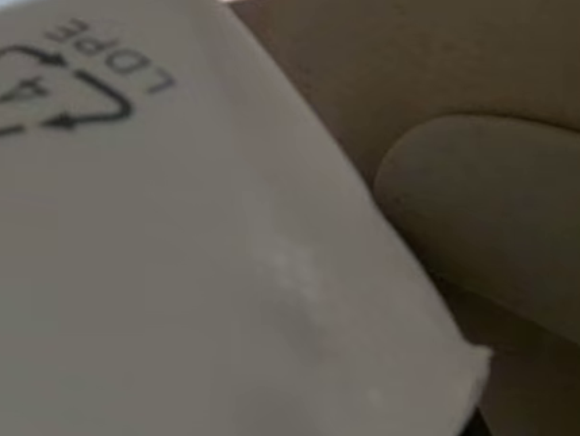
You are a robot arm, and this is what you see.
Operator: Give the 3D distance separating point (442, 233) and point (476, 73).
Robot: 2.1 cm
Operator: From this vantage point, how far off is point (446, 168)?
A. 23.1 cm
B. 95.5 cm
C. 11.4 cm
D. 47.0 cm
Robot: C
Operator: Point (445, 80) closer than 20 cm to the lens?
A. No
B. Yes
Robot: B
